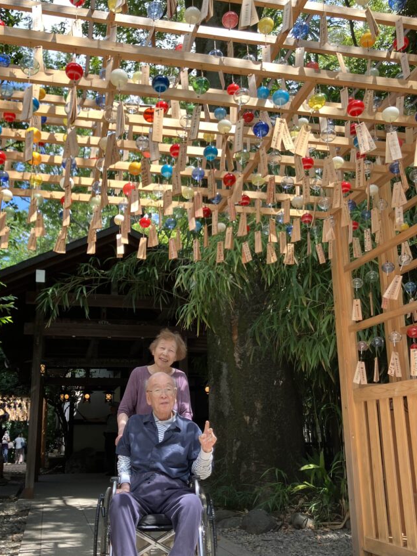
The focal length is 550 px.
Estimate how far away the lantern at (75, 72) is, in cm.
218.8
